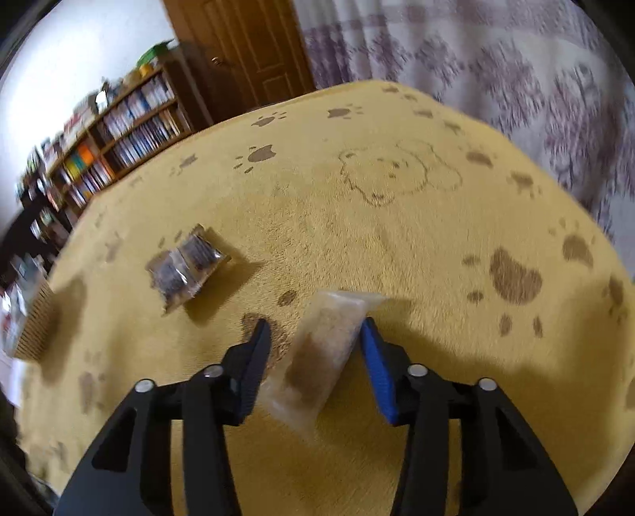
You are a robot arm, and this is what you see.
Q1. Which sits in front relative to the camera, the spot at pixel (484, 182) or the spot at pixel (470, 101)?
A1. The spot at pixel (484, 182).

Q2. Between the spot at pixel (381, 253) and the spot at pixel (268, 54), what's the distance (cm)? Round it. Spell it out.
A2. One hundred seventy centimetres.

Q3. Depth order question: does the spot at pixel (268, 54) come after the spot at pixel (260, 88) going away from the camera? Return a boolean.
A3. False

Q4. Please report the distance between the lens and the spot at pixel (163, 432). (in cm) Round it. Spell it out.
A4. Five centimetres.

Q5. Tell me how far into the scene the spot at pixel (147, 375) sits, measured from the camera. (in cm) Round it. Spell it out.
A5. Thirteen centimetres.

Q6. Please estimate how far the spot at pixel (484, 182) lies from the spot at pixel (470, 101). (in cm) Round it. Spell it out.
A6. Thirty centimetres.

